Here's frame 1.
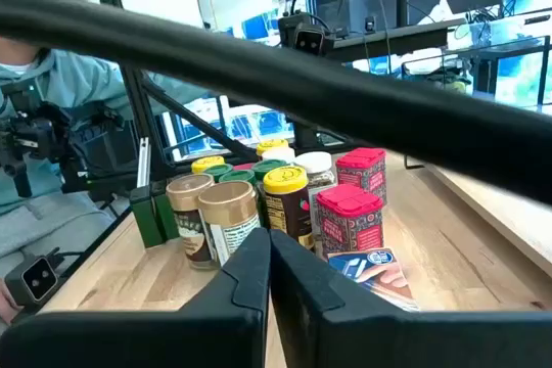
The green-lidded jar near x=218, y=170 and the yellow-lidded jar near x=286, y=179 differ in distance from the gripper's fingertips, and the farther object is the green-lidded jar.
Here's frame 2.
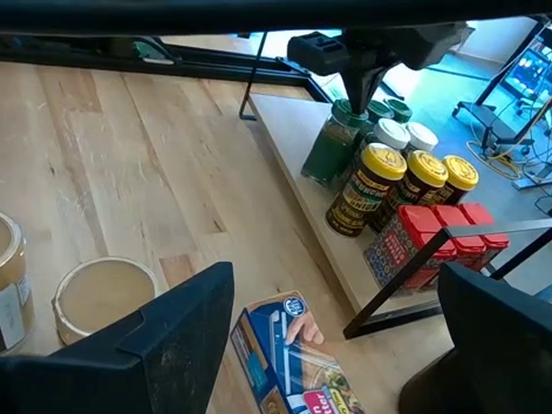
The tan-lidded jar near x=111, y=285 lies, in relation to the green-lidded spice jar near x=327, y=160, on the left side of it in the image.
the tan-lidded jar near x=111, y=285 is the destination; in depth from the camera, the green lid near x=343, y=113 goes closer
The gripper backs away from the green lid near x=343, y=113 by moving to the left.
